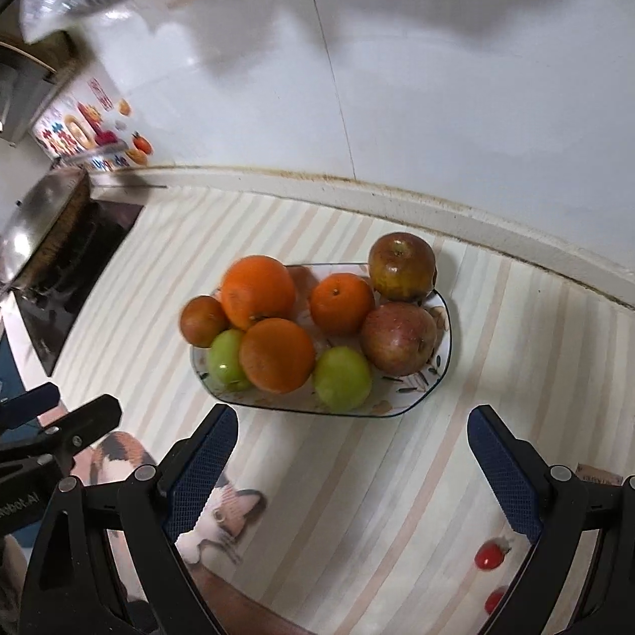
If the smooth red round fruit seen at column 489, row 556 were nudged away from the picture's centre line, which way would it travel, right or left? right
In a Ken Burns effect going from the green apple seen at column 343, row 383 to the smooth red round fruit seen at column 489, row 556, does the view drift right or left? right
